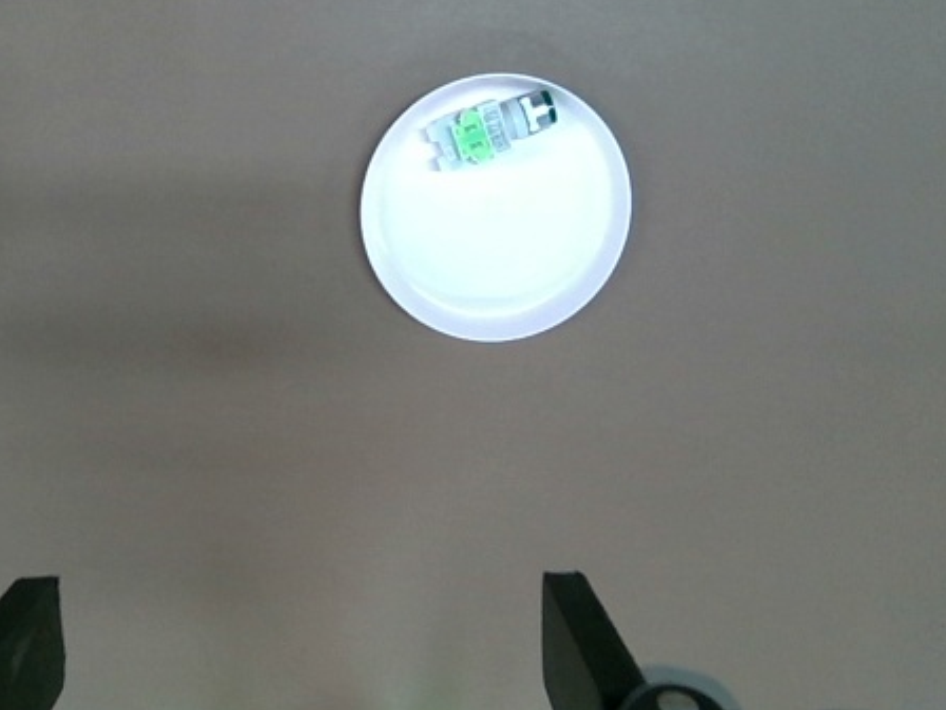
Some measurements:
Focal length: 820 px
For the fingers to line up with the plate @ column 493, row 248, the hand should shift one hundred twelve millimetres right.
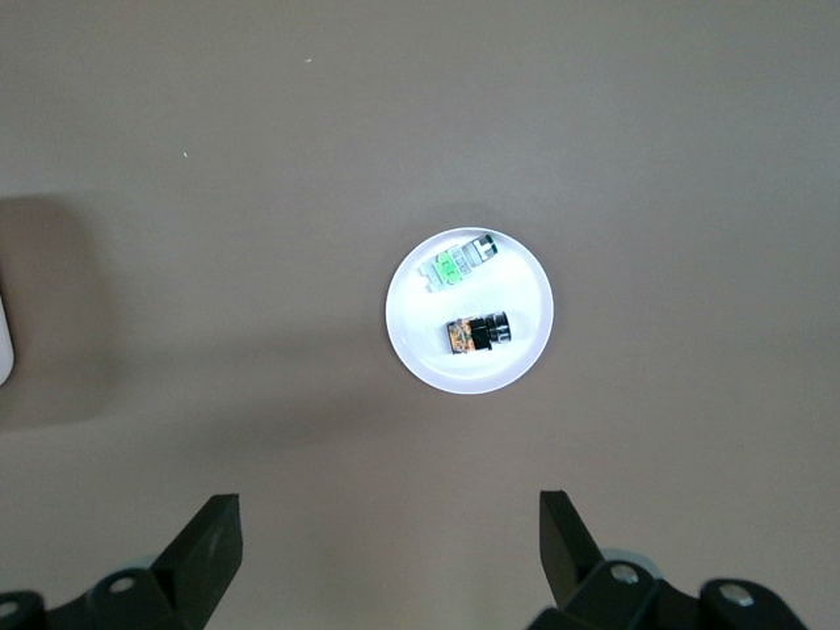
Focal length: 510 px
For the fingers to line up with the plate @ column 512, row 285, the hand should shift one hundred fourteen millimetres right.
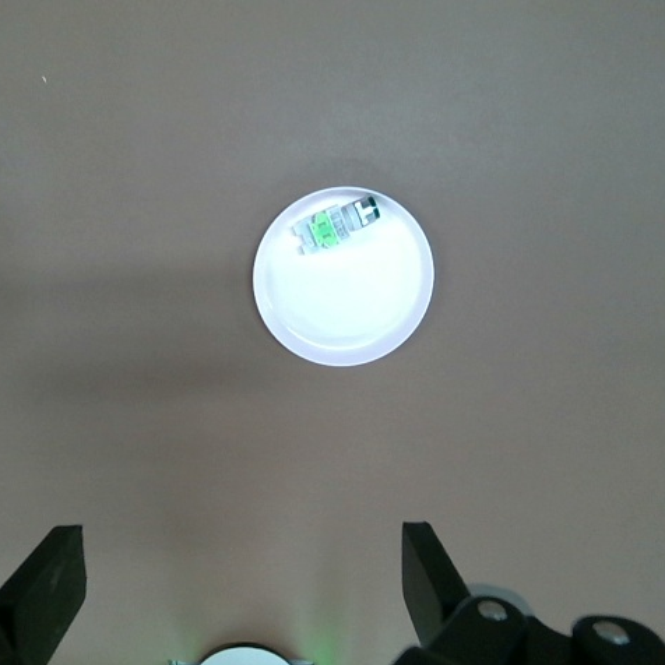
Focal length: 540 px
For the fingers to line up with the plate @ column 345, row 303, the hand should shift eighty-six millimetres right.
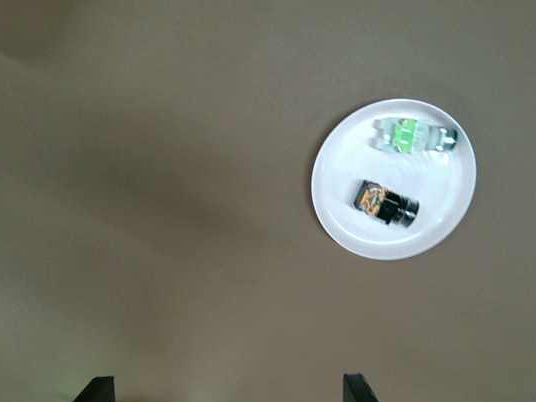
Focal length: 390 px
For the fingers to line up with the plate @ column 439, row 179, the hand should shift two hundred twenty-nine millimetres right.
